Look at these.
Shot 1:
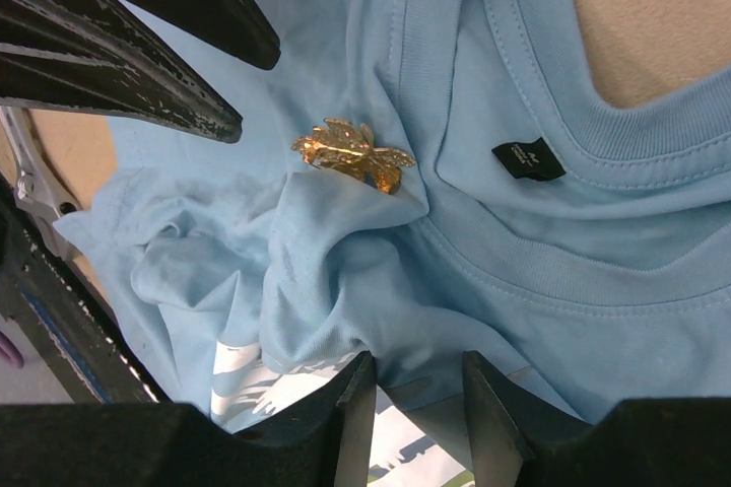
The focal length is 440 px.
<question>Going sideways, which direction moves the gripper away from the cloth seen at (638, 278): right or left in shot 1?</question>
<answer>Left.</answer>
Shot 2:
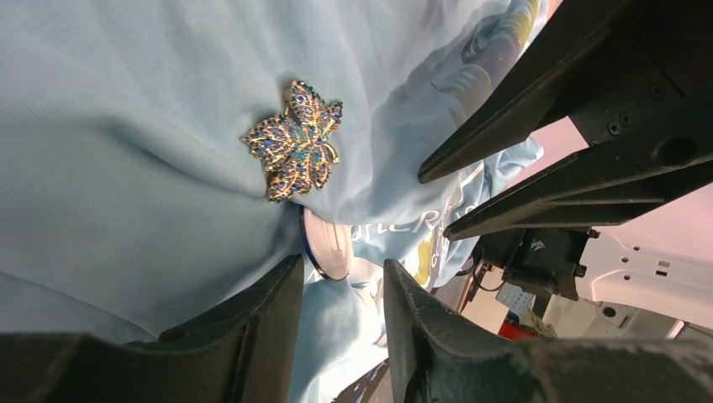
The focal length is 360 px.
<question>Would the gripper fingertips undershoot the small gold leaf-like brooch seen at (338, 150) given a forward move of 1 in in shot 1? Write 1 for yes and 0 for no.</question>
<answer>1</answer>
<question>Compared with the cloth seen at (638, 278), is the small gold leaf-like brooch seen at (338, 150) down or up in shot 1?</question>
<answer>Up.</answer>
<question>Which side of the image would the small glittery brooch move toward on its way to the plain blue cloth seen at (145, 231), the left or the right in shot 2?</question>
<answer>Left.</answer>
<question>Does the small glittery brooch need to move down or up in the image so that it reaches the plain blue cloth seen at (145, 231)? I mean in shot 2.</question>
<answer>Down.</answer>
